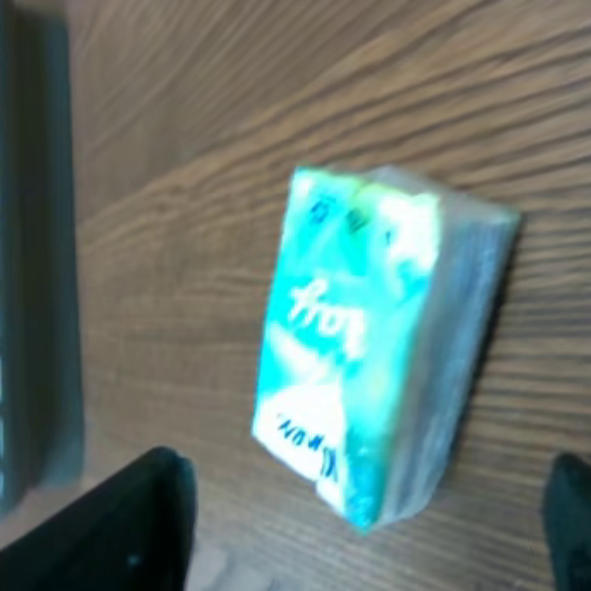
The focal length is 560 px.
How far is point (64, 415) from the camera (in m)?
0.347
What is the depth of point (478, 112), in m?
0.128
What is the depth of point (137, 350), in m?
0.284
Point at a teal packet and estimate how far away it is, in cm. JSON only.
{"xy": [394, 245], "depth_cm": 10.6}
